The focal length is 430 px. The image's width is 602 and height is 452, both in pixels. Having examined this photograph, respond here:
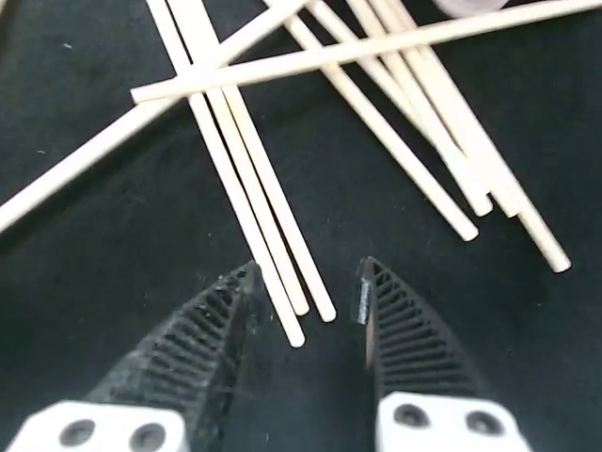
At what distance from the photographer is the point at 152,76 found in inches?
6.25

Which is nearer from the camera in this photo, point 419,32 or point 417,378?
point 417,378

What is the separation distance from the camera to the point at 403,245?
6.71 inches

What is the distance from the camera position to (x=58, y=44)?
155mm

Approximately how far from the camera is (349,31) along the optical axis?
16.6 cm

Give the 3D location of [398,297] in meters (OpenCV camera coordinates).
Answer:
(0.028, 0.021, 0.116)

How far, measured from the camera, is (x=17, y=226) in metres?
0.154

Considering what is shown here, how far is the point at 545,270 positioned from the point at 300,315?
0.103m

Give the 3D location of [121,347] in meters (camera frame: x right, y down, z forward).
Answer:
(-0.064, 0.046, 0.157)

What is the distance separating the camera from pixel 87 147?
154 mm

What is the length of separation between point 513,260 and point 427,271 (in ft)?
0.120

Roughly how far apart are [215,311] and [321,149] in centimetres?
8.3

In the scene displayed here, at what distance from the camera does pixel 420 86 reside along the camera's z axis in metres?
0.170

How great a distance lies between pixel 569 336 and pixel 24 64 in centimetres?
23.7

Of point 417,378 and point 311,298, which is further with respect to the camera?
point 311,298

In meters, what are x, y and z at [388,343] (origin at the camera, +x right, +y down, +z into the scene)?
(0.021, 0.028, 0.098)

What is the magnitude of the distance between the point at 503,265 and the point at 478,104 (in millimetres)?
66

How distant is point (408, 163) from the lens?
16.8 centimetres

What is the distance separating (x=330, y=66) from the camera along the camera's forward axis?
0.163 metres

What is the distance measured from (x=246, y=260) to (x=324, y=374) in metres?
0.054

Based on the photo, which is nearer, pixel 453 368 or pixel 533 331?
pixel 453 368
